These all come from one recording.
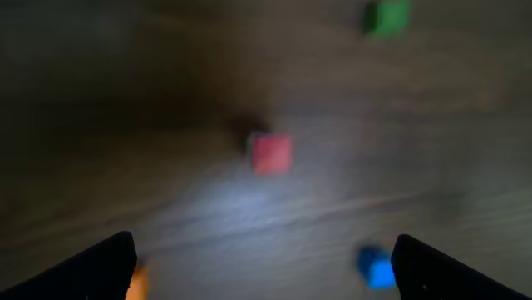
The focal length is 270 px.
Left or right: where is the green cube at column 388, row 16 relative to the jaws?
right
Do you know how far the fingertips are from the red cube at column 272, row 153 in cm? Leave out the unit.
12.8
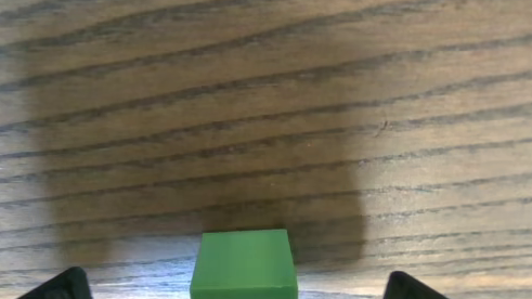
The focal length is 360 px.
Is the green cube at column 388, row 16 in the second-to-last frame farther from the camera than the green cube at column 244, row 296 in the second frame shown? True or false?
true
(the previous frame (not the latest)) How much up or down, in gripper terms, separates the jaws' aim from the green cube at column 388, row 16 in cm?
7.4 up
